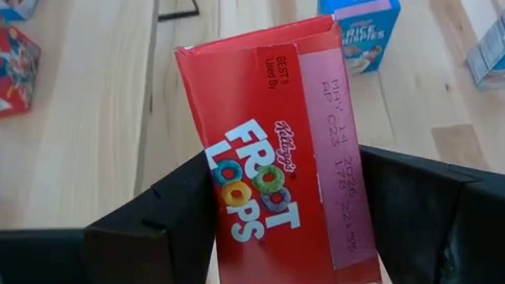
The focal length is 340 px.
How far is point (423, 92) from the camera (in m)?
0.409
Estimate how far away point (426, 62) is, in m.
0.425
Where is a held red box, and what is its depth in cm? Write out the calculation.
Location: (277, 147)
Edge pixels: (211, 174), (357, 147)
Span in the image = √((357 - 211)² + (174 - 147)²) = 148 px
True span ≈ 3.7 cm
Distance = focal length × true span / span in the image = 340 × 3.7 / 148 = 8.5 cm
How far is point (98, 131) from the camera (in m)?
0.281
